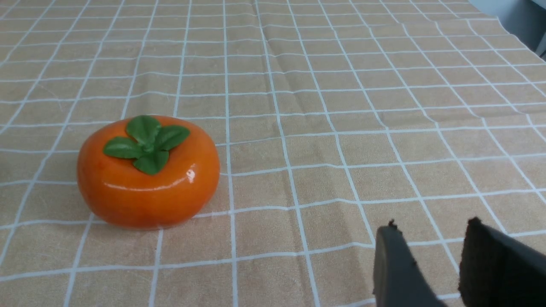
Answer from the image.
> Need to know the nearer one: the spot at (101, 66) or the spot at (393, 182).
That would be the spot at (393, 182).
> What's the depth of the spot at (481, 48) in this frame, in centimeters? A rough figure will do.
Its depth is about 48 centimeters.
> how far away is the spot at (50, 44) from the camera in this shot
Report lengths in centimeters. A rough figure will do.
Maybe 45 centimeters.
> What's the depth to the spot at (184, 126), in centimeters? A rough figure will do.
I'd say 25 centimeters.
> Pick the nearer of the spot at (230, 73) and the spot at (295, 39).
That's the spot at (230, 73).
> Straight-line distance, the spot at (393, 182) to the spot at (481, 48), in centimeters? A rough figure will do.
Around 28 centimeters.
